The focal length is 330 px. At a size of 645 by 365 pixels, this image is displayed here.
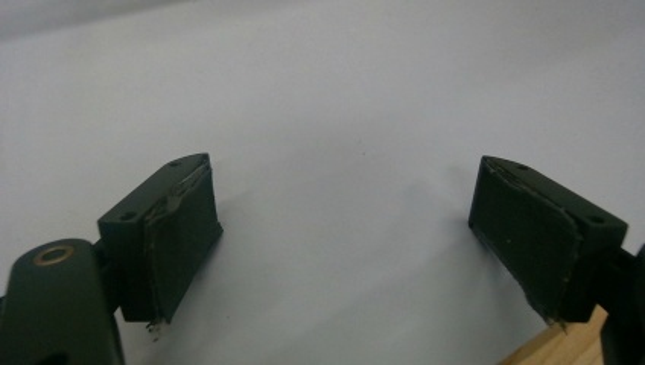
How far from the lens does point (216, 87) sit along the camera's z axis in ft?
0.457

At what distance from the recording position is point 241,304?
0.091m

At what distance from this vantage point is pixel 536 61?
0.505 ft

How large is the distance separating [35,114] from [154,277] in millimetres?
116

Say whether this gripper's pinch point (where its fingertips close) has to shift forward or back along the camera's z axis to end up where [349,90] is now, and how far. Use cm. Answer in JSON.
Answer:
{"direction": "forward", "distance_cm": 3.2}

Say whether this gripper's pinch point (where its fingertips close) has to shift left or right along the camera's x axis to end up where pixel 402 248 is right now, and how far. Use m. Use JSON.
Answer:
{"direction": "right", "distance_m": 0.020}

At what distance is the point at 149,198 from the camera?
6.5 centimetres

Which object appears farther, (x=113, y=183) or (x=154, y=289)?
(x=113, y=183)

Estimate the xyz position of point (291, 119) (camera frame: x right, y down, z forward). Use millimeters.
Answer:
(-12, -25, 130)

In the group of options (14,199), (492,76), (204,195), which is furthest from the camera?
(492,76)

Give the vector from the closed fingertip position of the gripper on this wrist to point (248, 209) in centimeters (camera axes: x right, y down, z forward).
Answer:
(-2.9, 1.3, 0.0)

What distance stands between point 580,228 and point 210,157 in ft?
0.350

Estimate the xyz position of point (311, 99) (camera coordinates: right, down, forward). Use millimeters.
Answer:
(-5, -34, 136)

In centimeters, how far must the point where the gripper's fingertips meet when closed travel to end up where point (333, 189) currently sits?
0.8

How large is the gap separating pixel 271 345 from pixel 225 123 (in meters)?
0.082

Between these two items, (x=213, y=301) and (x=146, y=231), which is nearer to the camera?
(x=146, y=231)

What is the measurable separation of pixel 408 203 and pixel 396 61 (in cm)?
7.5

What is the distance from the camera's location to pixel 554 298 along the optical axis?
6.5cm

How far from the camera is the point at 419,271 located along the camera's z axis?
0.097 m

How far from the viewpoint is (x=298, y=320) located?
0.089m

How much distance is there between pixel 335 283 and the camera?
9.5cm

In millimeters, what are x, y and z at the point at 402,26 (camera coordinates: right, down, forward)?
(40, -79, 167)

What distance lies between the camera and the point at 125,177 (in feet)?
0.373

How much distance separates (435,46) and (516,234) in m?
0.114

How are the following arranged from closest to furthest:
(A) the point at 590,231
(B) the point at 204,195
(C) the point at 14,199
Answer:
(A) the point at 590,231, (B) the point at 204,195, (C) the point at 14,199

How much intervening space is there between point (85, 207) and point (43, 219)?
0.041 feet
